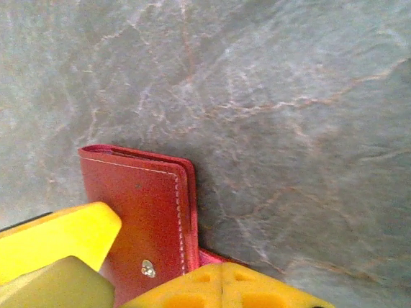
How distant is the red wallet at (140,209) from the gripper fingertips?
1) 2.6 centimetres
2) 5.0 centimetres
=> 2) 5.0 centimetres
